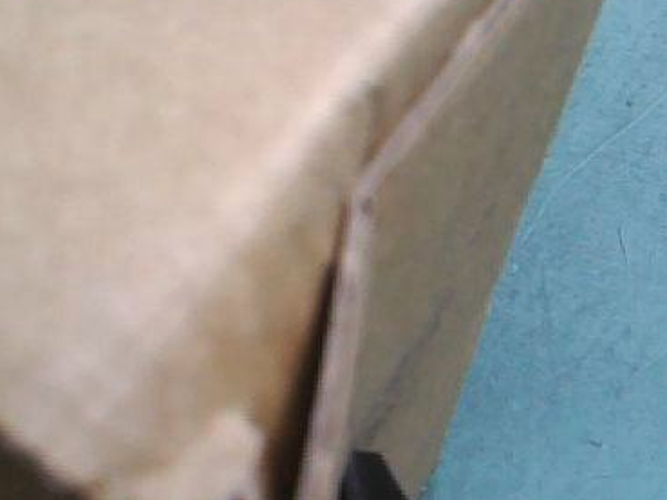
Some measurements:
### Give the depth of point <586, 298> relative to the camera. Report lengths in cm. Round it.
It's 27 cm away.

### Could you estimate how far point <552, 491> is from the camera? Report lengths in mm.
That's 239 mm.

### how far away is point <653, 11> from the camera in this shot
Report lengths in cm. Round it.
33 cm, roughly.

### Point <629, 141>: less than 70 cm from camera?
Yes.

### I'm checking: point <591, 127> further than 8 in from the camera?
Yes.

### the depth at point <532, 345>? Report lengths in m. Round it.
It's about 0.26 m away.

